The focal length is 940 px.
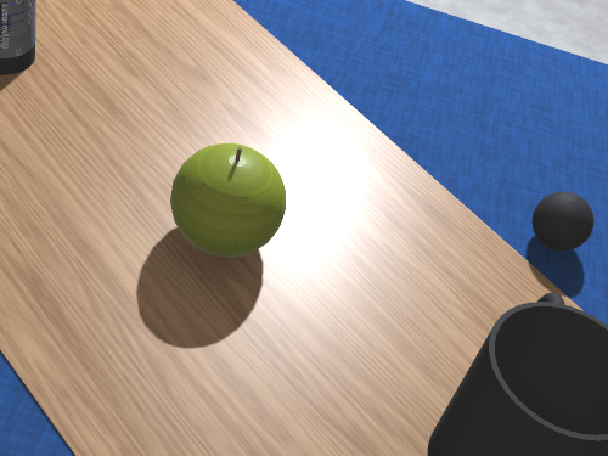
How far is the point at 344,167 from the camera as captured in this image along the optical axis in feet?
2.291

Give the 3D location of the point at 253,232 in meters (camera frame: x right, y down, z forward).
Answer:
(-0.031, 0.003, 0.574)

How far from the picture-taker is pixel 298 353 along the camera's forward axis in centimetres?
56.8

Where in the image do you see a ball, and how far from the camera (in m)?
(563, 220), 0.656 m

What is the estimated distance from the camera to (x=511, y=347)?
1.706ft

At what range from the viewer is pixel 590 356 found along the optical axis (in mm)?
509

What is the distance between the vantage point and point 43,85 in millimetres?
690

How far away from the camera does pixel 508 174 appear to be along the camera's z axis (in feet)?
2.415

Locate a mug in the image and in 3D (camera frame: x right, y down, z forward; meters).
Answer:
(519, 450), at (0.106, 0.109, 0.459)

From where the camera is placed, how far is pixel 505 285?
2.124ft

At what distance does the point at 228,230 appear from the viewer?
56.8cm
